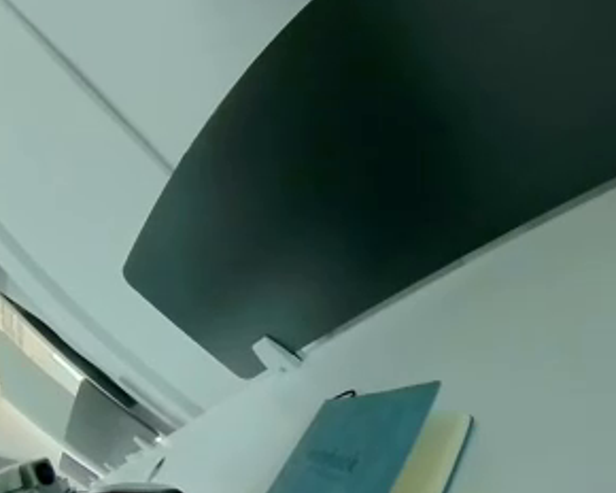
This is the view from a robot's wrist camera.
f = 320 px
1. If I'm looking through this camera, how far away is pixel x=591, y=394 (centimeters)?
10.7 cm
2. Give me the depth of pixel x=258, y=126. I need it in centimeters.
29.8 cm
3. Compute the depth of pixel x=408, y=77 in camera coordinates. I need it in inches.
9.7 in
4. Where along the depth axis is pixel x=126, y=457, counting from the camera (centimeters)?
85.0 cm
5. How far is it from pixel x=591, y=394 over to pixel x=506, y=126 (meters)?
0.207 m
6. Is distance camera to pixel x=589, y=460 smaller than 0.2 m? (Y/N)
Y
